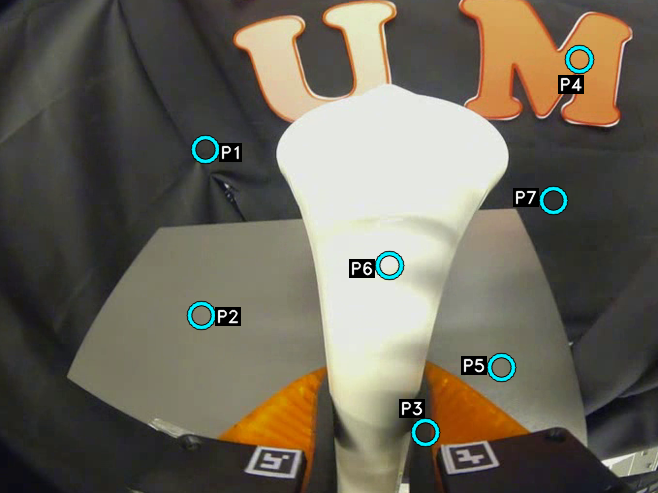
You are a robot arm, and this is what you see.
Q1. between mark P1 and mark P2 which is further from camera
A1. Mark P1

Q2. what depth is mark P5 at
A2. 7.9 inches

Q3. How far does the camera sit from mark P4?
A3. 14.5 inches

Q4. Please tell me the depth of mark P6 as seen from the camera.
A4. 4.0 inches

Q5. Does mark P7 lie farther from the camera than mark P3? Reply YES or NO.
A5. YES

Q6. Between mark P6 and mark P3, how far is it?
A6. 2.5 inches

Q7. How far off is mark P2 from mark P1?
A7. 27.2 inches

